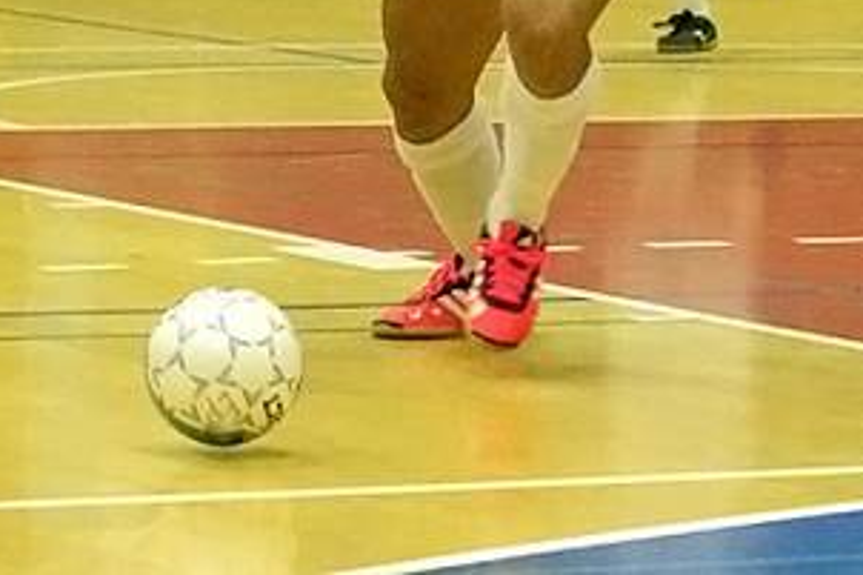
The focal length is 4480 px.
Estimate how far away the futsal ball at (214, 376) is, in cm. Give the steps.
Endpoints: (223, 287), (223, 447)
Actual span ≈ 26.4 cm
Span in the image = 447 - 287 = 160 px
Depth = focal length · actual span / span in the image = 4480 · 26.4 / 160 = 739.2 cm
